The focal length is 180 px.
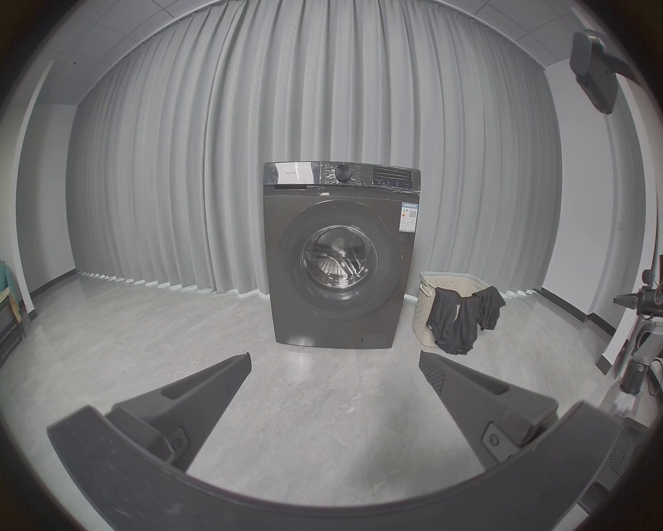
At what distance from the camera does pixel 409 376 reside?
68.4 cm

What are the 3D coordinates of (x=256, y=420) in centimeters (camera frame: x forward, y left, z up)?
(48.0, 26.1, -54.5)

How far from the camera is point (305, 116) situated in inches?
37.62

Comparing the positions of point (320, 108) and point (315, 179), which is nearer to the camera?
point (315, 179)

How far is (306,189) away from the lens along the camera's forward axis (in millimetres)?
609

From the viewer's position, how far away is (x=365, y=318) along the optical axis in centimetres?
77.6

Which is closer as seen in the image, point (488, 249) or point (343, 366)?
point (343, 366)

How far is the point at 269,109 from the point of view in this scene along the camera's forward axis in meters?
0.927

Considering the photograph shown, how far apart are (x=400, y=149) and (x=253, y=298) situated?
1.483 metres

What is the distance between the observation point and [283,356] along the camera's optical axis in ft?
2.605

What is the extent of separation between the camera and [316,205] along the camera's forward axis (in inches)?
24.55

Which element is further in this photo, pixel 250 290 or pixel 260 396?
pixel 250 290

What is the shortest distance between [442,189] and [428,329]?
935mm

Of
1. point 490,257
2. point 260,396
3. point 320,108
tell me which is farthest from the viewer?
point 490,257

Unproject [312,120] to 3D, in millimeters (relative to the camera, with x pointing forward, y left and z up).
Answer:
(937, 113, 911)

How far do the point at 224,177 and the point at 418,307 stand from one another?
1.489 meters

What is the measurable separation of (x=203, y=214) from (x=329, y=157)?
961 mm

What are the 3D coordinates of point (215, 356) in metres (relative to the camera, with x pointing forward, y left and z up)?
(0.730, 0.566, -0.448)

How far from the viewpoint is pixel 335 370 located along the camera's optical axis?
73.1 centimetres

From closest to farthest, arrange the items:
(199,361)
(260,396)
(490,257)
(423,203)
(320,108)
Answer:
(260,396), (199,361), (320,108), (423,203), (490,257)

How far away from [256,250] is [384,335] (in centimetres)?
100.1

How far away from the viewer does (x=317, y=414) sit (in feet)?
1.740

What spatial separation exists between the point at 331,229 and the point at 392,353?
67.6cm
